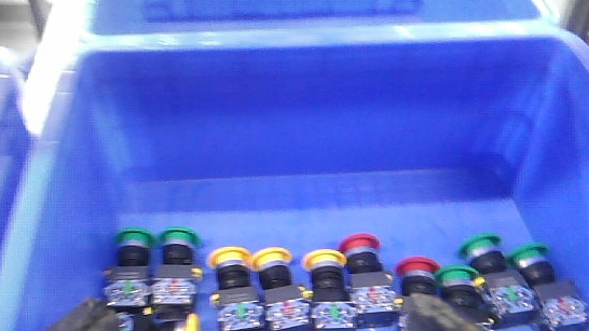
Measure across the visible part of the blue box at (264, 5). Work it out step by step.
True span ≈ 41.5 cm
Edges: (88, 5), (546, 5)
Span in pixels = 546 − 88 = 458 px
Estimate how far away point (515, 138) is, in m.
0.524
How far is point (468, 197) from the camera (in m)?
0.544
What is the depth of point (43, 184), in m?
0.339
